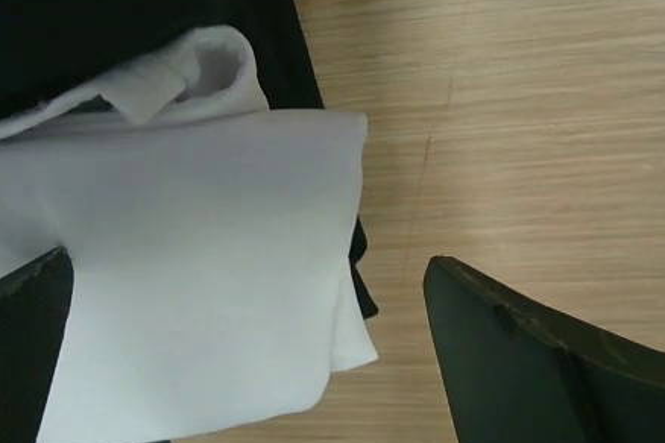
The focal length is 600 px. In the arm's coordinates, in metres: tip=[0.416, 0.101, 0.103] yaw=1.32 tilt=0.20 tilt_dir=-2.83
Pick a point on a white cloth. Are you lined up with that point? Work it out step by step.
White cloth: at (202, 229)
Spot straight below the gripper: (256, 245)
Error right in the image: about -0.013 m
Error up in the image: about 0.006 m
Image right, in the arm's axes = (cos(yaw), sin(yaw)) = (cos(1.32), sin(1.32)) = (0.248, 0.969)
Image up, in the arm's axes = (-sin(yaw), cos(yaw)) = (-0.969, 0.248)
Move = error right * image right + error up * image up = -0.013 * (0.248, 0.969) + 0.006 * (-0.969, 0.248) = (-0.009, -0.011) m
Goal = tip + move = (0.416, 0.101) + (-0.009, -0.011) = (0.407, 0.090) m
Distance to move = sqrt((-0.009)^2 + (-0.011)^2) = 0.014 m
Lined up (within 0.02 m)? 0.014 < 0.02, so yes
